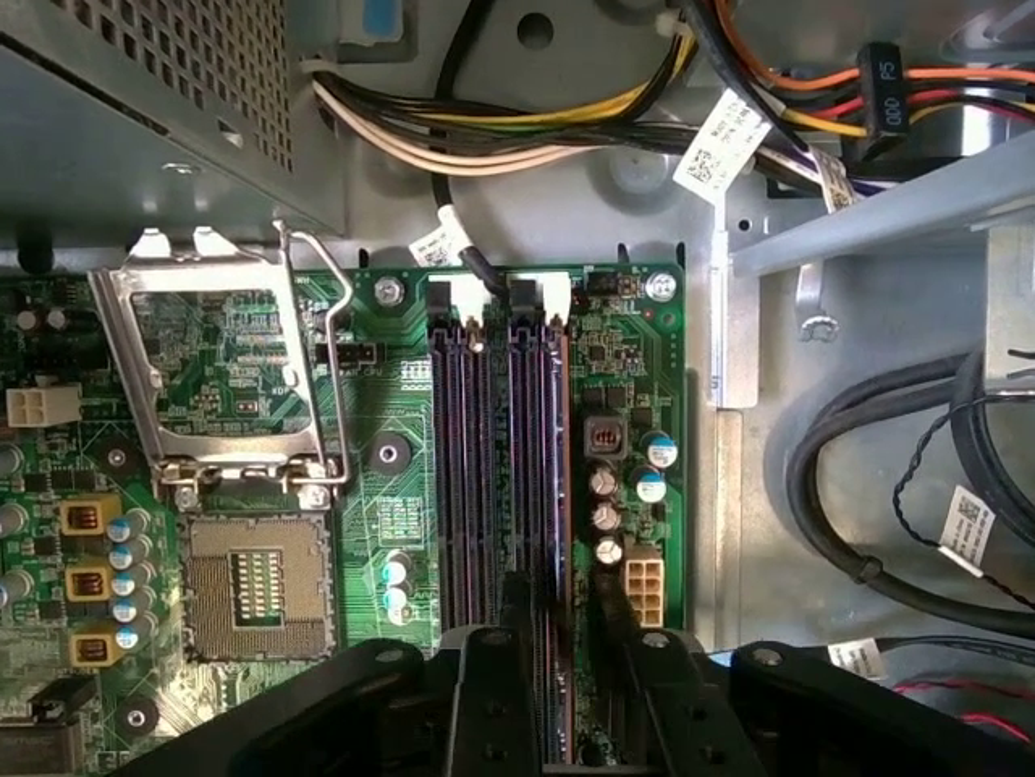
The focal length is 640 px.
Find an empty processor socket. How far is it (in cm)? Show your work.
Position in the image: (251, 585)
Opposite edges: (188, 591), (331, 586)
Size in the image = sqrt((331 - 188)^2 + (591 - 586)^2) = 143 px
Real size ≈ 4.0 cm
Distance from the camera = focal length * real size / size in the image = 640 * 4.0 / 143 = 17.9 cm
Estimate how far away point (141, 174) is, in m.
0.105
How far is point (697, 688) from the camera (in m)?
0.090
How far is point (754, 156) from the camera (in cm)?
16.1
